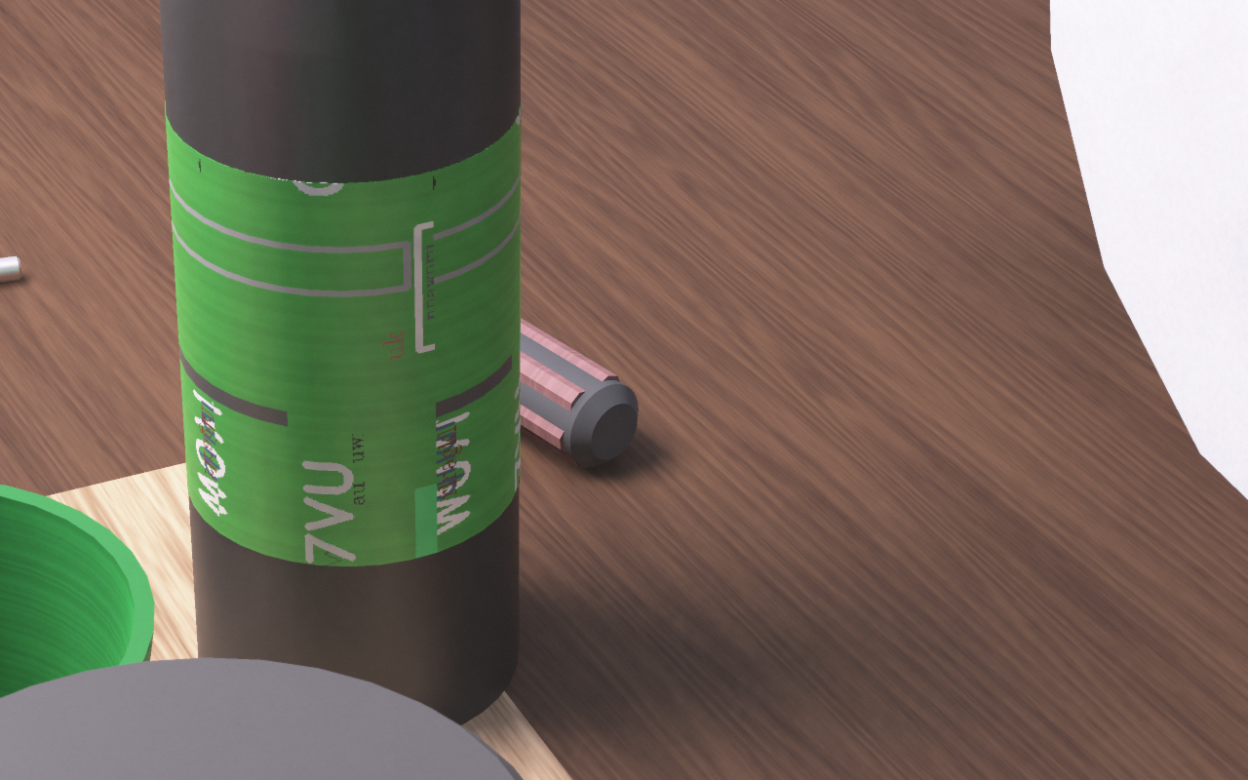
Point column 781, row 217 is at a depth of seventy-seven centimetres.
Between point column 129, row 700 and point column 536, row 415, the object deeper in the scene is point column 536, row 415.
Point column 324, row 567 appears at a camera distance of fifty-eight centimetres.
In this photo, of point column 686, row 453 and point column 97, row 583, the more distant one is point column 686, row 453.
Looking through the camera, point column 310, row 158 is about fifty-three centimetres away.
